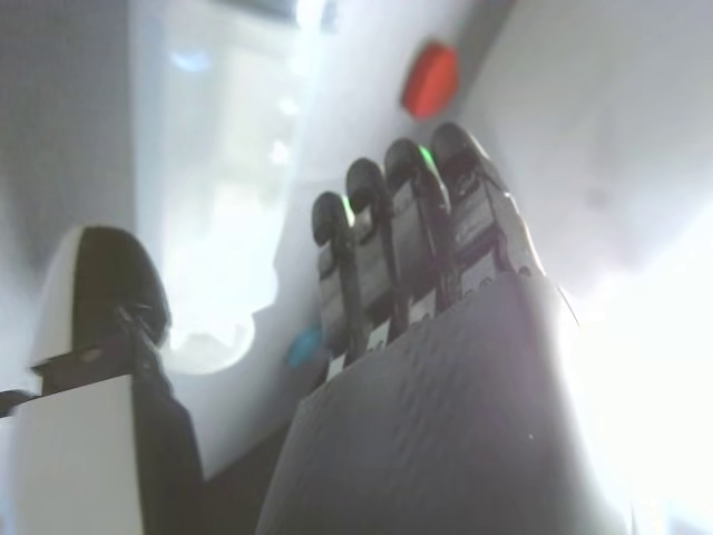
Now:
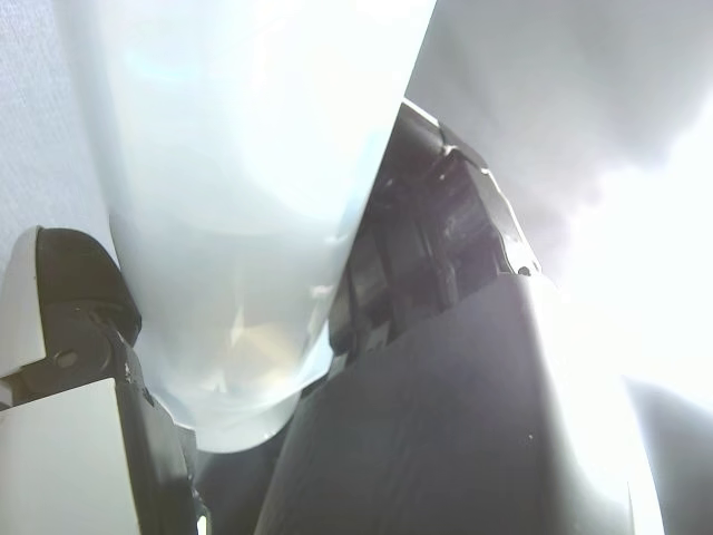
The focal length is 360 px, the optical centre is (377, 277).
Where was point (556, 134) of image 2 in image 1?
[565, 241]
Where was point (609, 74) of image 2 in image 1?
[612, 205]
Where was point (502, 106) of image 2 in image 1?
[526, 212]
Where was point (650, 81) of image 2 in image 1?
[641, 217]
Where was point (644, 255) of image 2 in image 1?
[623, 350]
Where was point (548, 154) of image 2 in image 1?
[556, 255]
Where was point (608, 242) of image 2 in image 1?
[595, 334]
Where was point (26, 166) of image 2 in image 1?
[190, 193]
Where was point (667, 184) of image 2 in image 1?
[647, 295]
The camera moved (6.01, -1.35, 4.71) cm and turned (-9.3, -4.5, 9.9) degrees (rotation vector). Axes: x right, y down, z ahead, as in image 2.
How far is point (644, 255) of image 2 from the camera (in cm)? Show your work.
Match in image 1: (623, 350)
Lens distortion: small
Corrected for the turn = (623, 350) rotated by (9.3, 4.5, -9.9) degrees = (668, 246)
Shift in x = 668 - 644 = 24 px
Pixels from centre = 668 - 377 = 291 px
Depth = (focal length * move right - pixels from centre * move ahead) / shift = (360 * 6.01 - 291 * 4.71) / 24 = (2163.6 - 1370.61) / 24 = 792.99 / 24 = 33.0 cm
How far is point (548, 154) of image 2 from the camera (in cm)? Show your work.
Match in image 1: (556, 255)
Lens distortion: small
Corrected for the turn = (556, 255) rotated by (9.3, 4.5, -9.9) degrees = (587, 157)
Shift in x = 587 - 548 = 39 px
Pixels from centre = 587 - 377 = 210 px
Depth = (focal length * move right - pixels from centre * move ahead) / shift = (360 * 6.01 - 210 * 4.71) / 39 = (2163.6 - 989.1) / 39 = 1174.5 / 39 = 30.1 cm
